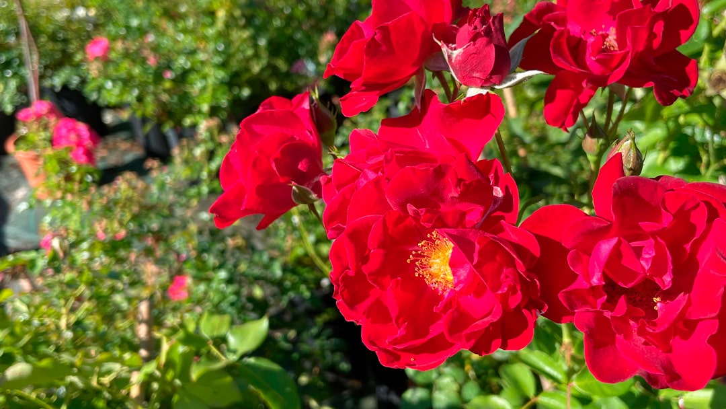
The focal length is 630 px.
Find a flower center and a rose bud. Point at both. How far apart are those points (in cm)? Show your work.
Flower center: at (434, 262), depth: about 22.4 cm
Rose bud: at (475, 48), depth: about 20.9 cm
Difference across the image: about 7.3 cm
Depth difference = 22.4 - 20.9 = 1.5 cm
Straight-line distance = sqrt(difference across the image^2 + depth difference^2) = sqrt(7.3^2 + 1.5^2) = 7.5 cm
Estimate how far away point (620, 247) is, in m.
0.19
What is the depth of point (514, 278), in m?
0.19
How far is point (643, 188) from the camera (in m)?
0.18
